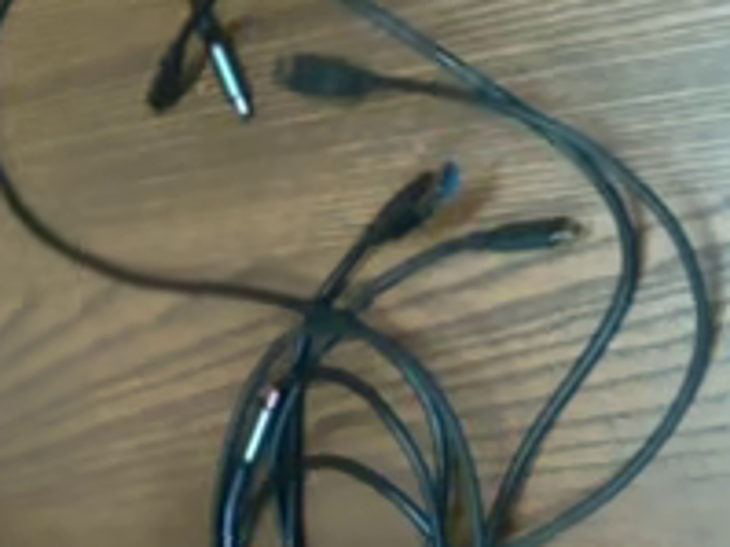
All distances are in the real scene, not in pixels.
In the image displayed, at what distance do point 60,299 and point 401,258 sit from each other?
0.166m

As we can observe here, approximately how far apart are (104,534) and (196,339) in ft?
0.319

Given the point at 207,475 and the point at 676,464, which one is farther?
the point at 207,475

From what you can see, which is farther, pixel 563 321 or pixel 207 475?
pixel 207 475

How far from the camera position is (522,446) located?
15.33 inches

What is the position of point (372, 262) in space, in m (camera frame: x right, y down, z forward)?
(0.002, -0.004, 0.426)

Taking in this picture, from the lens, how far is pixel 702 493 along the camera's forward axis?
0.370m

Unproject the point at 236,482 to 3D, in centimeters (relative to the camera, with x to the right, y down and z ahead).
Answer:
(-4.8, 7.7, 44.0)

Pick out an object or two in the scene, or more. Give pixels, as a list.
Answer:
- cables (357, 295)

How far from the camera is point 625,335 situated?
379mm

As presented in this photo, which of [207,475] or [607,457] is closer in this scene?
[607,457]

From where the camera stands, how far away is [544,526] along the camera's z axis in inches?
15.28

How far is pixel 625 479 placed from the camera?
1.238ft

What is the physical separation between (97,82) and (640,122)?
0.228 meters

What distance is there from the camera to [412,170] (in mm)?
416

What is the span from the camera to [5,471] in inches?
20.61

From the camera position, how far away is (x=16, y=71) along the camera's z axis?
1.674 ft
